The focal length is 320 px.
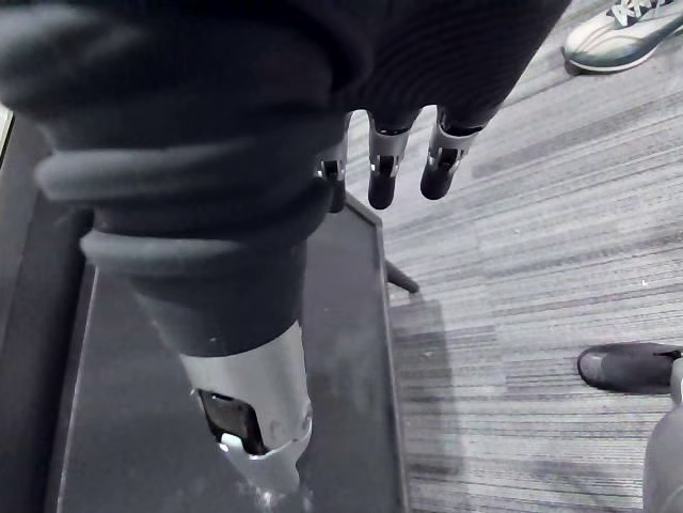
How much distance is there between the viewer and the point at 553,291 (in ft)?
1.865

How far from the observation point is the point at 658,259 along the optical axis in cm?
50.1

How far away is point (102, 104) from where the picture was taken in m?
0.039

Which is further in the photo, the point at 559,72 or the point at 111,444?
the point at 559,72

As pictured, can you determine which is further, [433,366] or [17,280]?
[433,366]

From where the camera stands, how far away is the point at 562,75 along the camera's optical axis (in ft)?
2.143

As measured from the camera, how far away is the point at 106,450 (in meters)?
0.145

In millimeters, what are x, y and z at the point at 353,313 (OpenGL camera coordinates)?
(23, -51, -367)

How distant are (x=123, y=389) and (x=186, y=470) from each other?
57mm

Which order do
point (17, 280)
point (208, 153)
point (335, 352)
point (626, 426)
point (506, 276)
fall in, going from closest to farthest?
point (208, 153) < point (17, 280) < point (335, 352) < point (626, 426) < point (506, 276)

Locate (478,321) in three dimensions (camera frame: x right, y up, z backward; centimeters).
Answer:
(28.0, -10.2, -62.5)

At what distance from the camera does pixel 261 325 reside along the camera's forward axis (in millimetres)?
63

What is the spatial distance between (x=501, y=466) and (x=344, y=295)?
452 millimetres

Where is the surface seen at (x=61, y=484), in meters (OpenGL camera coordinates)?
(-0.112, -0.088, -0.129)

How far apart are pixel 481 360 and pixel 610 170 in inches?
16.05

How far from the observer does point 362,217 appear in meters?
0.468

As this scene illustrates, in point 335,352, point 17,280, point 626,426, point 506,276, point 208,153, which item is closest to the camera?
point 208,153

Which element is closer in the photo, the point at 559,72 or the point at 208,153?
the point at 208,153

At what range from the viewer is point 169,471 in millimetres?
165

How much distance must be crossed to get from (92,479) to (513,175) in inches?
29.78

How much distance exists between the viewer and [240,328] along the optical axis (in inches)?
2.41

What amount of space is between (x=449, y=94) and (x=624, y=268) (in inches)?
25.10

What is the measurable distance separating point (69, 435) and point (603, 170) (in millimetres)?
777
